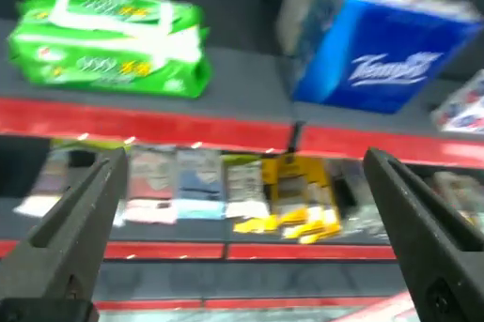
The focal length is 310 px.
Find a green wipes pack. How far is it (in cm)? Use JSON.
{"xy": [104, 45], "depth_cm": 30.7}
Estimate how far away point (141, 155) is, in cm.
76.8
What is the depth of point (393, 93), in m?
0.402
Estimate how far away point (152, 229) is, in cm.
70.9
